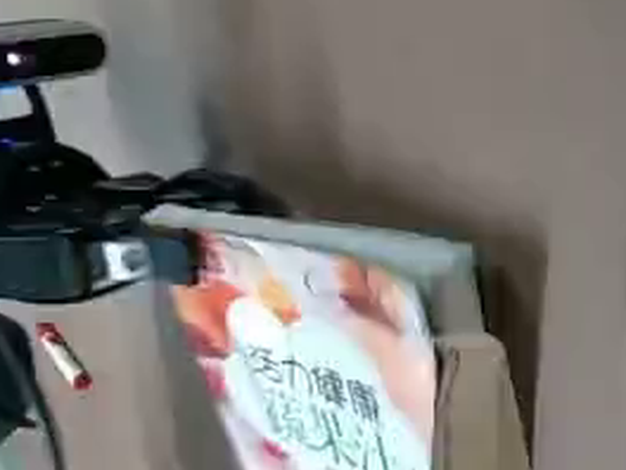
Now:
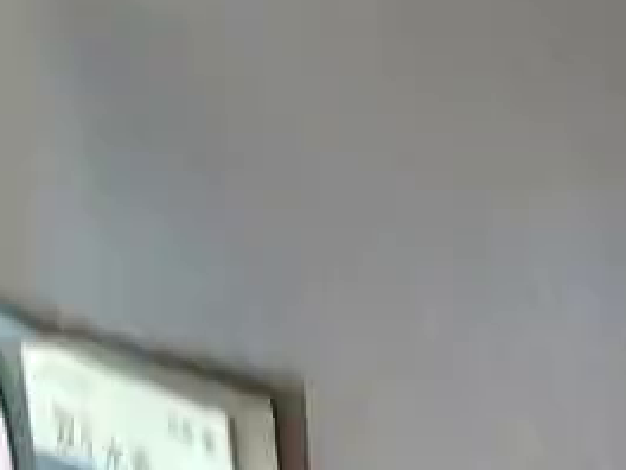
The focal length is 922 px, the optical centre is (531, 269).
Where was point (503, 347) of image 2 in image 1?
out of view
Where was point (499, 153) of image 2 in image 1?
out of view
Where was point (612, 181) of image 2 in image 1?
out of view
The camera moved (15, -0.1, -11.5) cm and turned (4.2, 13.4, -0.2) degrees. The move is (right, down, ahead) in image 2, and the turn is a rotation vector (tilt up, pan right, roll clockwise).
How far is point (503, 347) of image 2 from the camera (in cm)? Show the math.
Match in image 1: out of view, so can't triangulate
Depth by eye ≈ 24.9 cm
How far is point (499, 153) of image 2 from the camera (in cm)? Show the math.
Match in image 1: out of view, so can't triangulate
Depth by eye ≈ 23.8 cm
